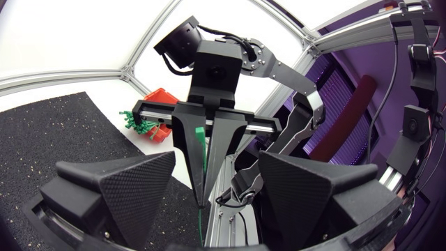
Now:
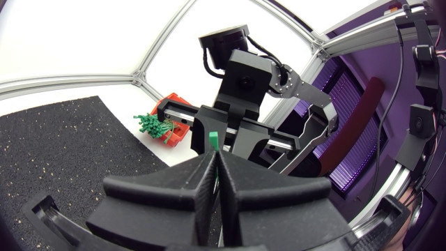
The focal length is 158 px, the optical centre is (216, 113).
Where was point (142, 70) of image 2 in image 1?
[130, 65]
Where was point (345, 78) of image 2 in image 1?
[337, 75]
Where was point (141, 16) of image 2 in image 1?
[129, 10]
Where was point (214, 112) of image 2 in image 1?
[190, 106]
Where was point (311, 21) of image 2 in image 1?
[302, 16]
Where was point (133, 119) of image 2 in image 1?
[119, 115]
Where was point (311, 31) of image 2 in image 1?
[302, 26]
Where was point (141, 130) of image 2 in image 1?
[126, 126]
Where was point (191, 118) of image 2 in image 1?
[169, 116]
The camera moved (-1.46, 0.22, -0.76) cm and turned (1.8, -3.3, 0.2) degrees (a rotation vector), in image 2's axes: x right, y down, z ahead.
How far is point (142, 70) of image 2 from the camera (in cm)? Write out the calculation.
Match in image 1: (130, 65)
Lens distortion: too large to triangulate
Depth ≈ 79.3 cm
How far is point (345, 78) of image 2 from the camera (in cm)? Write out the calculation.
Match in image 1: (337, 75)
Lens distortion: too large to triangulate
Depth ≈ 202.5 cm
